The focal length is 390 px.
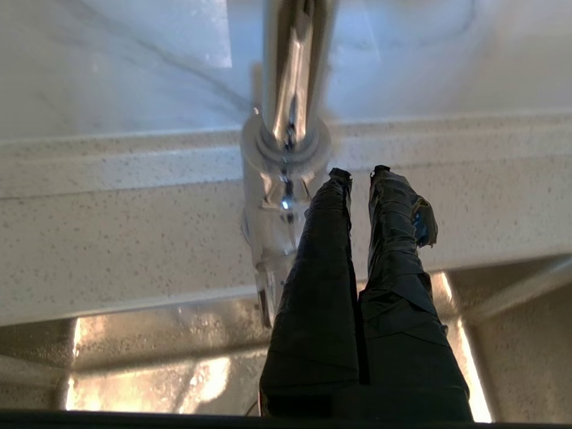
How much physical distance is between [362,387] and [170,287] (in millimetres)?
209

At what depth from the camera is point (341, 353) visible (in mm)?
74

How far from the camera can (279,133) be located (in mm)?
172

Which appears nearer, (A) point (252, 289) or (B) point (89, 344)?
(A) point (252, 289)

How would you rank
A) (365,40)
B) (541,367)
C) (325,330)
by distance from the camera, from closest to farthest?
1. (325,330)
2. (365,40)
3. (541,367)

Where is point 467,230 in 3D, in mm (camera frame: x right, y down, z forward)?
(139, 12, 290)

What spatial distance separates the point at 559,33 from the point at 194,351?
409 mm

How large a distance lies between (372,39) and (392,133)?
0.252ft

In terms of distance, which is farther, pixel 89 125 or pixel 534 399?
pixel 534 399

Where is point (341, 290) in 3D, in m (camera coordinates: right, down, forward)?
(0.012, 0.017, 0.087)

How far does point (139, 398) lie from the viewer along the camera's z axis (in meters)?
0.41

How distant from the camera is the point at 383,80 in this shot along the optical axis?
0.25 metres

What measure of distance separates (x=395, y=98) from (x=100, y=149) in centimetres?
20.1

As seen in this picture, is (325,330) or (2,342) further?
(2,342)

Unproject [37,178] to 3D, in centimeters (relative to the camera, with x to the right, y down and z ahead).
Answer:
(-16.6, -2.4, 26.9)

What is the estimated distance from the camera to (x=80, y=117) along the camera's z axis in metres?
0.25

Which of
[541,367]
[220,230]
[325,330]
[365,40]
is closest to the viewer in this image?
[325,330]

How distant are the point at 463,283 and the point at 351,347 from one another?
0.29m

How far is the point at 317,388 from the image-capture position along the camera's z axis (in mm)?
69

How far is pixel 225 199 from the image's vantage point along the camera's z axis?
28.8cm

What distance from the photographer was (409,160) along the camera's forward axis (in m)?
0.30

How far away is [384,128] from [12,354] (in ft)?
1.11

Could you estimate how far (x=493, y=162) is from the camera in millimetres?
314
